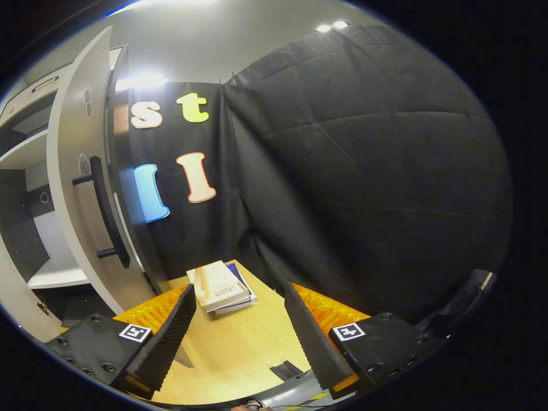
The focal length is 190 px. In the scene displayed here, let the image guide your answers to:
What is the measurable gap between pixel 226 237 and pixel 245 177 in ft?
1.40

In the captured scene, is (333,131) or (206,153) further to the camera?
(206,153)

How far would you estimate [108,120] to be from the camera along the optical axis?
0.764 feet

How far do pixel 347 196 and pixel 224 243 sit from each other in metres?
0.77

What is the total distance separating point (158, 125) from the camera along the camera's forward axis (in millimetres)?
757

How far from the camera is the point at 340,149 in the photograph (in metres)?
0.62

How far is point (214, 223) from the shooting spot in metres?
1.00

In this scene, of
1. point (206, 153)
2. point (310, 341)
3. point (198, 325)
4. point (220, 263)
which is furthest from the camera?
point (206, 153)

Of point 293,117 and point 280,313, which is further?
point 293,117

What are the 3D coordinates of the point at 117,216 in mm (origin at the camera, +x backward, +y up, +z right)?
(-289, -25, -336)

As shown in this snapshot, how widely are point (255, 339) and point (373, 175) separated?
73.7 centimetres

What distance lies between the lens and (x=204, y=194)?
959 mm

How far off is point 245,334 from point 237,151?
40.67 inches

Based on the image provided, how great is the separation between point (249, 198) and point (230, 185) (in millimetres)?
155

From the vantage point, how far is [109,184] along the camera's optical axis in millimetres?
268

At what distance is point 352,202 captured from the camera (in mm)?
656

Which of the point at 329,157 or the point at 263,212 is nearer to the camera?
the point at 329,157

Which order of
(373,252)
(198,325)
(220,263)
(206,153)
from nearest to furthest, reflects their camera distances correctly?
(198,325)
(373,252)
(220,263)
(206,153)

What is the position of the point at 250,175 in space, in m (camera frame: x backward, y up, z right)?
(-1.000, 0.191, -0.126)

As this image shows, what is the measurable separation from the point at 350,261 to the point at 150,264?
76.3cm

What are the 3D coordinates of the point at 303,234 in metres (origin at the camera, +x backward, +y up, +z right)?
(-0.883, -0.159, 0.151)

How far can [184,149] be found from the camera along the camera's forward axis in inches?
34.65

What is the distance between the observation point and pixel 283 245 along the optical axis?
96.9 cm
